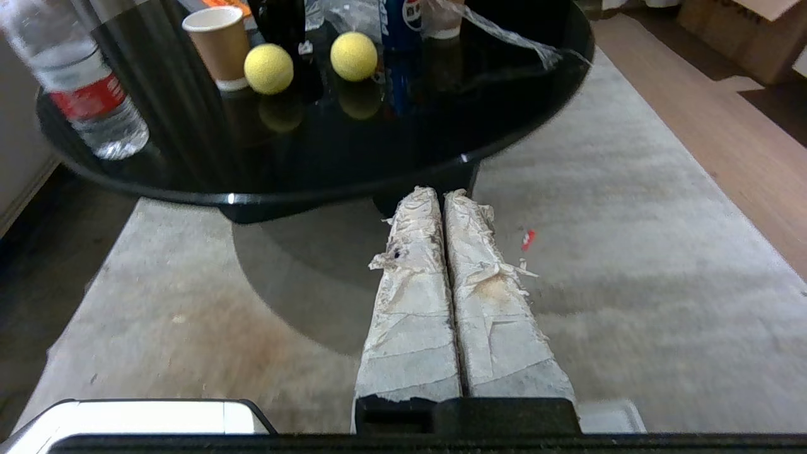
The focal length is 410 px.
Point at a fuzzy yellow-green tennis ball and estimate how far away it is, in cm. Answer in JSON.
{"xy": [354, 57], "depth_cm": 56.2}
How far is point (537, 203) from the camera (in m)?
0.998
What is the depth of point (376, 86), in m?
0.591
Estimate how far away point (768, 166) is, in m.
1.053
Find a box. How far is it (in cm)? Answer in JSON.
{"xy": [752, 29], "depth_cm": 132.7}
